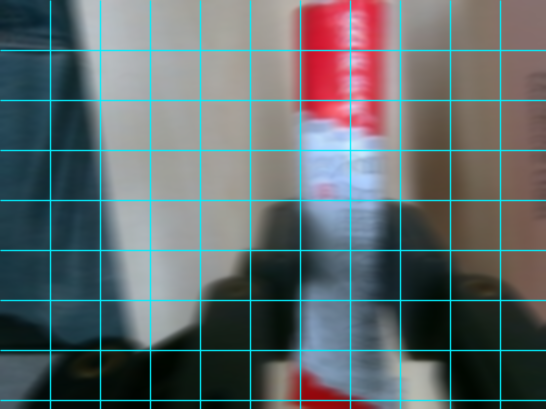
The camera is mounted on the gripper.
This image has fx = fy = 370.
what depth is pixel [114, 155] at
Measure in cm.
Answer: Around 18.6 cm.
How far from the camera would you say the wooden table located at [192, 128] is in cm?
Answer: Around 18.1 cm.
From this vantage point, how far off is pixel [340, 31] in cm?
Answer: Around 7.8 cm.
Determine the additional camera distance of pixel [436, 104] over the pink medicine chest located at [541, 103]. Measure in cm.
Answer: Around 5.2 cm.
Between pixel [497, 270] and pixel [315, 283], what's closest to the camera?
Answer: Pixel [315, 283].
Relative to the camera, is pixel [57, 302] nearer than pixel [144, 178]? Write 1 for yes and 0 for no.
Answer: 0
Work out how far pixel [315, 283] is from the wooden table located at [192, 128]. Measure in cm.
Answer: Around 11.8 cm.
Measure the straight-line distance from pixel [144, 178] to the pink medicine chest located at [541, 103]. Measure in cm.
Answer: Around 17.0 cm.
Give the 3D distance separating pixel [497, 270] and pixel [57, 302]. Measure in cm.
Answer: Around 27.0 cm.
